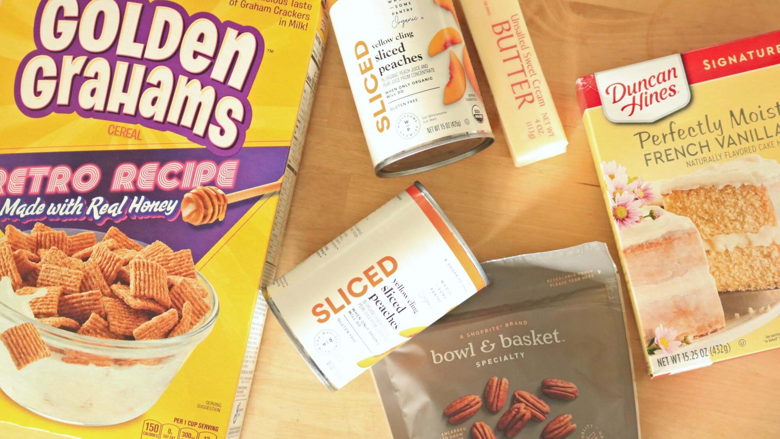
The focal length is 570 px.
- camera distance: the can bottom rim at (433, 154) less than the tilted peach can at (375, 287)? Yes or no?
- no
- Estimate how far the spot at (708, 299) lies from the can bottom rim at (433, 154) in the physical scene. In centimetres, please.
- around 18.4 cm
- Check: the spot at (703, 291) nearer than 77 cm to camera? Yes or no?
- yes
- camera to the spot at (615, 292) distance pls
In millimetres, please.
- around 351 mm
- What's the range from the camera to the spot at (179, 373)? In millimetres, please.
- around 325 mm
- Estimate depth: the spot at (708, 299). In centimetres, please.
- around 33.6 cm
